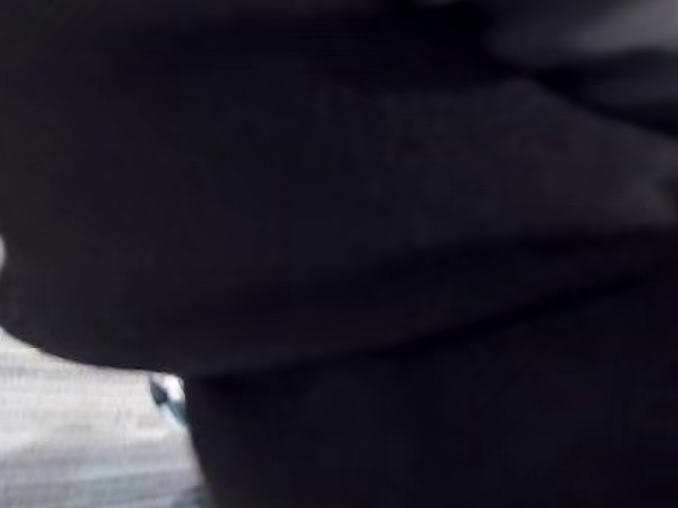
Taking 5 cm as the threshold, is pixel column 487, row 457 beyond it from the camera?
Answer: Yes.
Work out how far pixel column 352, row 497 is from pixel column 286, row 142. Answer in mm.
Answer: 56
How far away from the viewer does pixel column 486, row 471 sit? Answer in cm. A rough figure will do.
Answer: 6
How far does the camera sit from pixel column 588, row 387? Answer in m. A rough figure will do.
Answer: 0.06
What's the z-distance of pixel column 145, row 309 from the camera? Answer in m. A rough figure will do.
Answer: 0.07
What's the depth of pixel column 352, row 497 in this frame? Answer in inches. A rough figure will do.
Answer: 3
